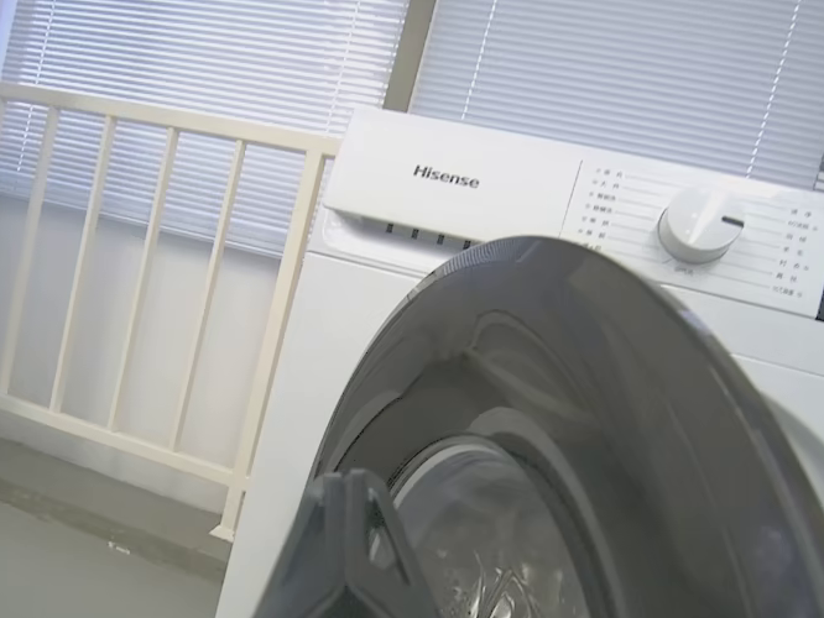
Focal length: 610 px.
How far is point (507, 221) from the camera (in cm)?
48.3
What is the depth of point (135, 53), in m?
1.481
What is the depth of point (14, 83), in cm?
146.9
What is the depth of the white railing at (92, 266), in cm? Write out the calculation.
Real size ~ 81.5 cm
Opposite edges: (49, 428), (136, 103)
Size in the image = sqrt((136 - 49)**2 + (428 - 103)**2) = 336 px
Depth = focal length * real size / size in the image = 610 * 81.5 / 336 = 148.0 cm
